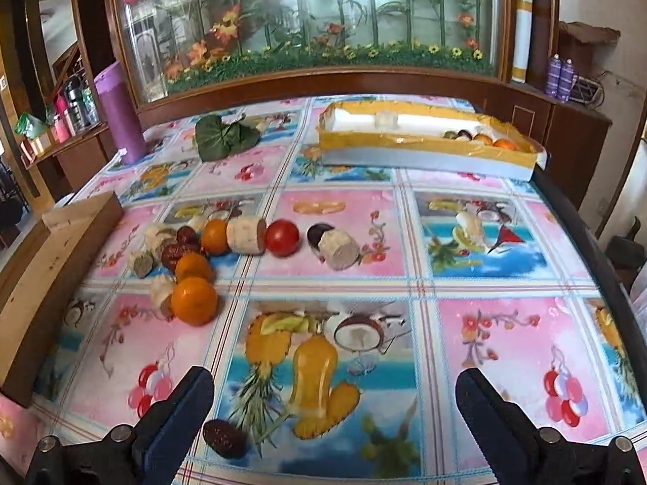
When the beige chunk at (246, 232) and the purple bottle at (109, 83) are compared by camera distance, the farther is the purple bottle.
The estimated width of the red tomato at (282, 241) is 1.2 inches.
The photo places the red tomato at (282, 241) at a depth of 9.8 inches.
